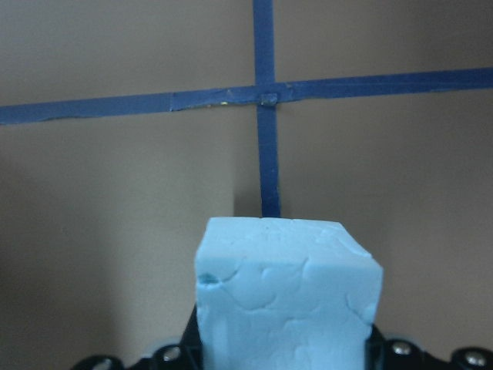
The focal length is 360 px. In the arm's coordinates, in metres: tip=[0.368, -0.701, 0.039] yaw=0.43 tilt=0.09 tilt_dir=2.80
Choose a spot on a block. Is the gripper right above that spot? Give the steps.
Block: at (288, 288)
Going straight down, the gripper lands at: (274, 286)
Error right in the image ~ 0.004 m
Error up in the image ~ 0.029 m
Image right, in the arm's axes = (cos(yaw), sin(yaw)) = (cos(0.43), sin(0.43)) = (0.909, 0.417)
Image up, in the arm's axes = (-sin(yaw), cos(yaw)) = (-0.417, 0.909)
Move = error right * image right + error up * image up = 0.004 * (0.909, 0.417) + 0.029 * (-0.417, 0.909) = (-0.008, 0.028) m
Target = tip + move = (0.368, -0.701) + (-0.008, 0.028) = (0.360, -0.673) m
Length of the move = sqrt((-0.008)**2 + 0.028**2) = 0.029 m
Lined up (within 0.02 m)? 0.029 >= 0.02, so no
